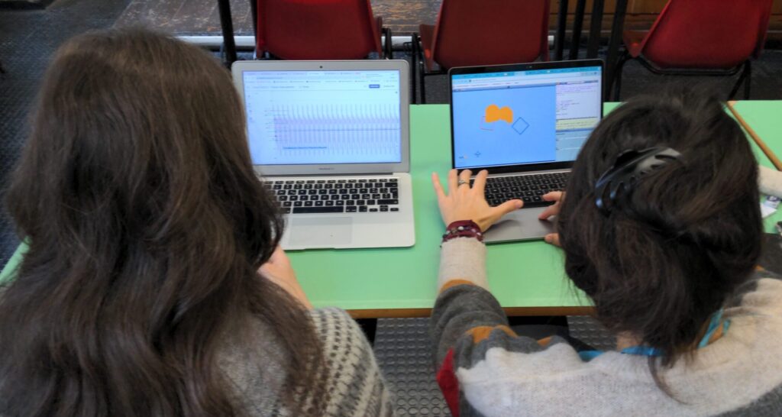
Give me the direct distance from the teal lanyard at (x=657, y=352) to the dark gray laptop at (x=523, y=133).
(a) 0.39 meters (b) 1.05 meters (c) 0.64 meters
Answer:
(c) 0.64 meters
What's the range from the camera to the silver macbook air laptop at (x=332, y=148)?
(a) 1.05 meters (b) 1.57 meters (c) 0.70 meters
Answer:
(b) 1.57 meters
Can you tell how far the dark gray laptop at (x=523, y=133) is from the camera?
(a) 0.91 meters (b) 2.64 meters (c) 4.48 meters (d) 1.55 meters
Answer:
(d) 1.55 meters
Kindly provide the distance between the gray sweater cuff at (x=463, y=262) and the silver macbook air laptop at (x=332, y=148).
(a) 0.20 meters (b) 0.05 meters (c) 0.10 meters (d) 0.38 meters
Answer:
(d) 0.38 meters
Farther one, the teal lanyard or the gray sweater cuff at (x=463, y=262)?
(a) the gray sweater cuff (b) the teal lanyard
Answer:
(a) the gray sweater cuff
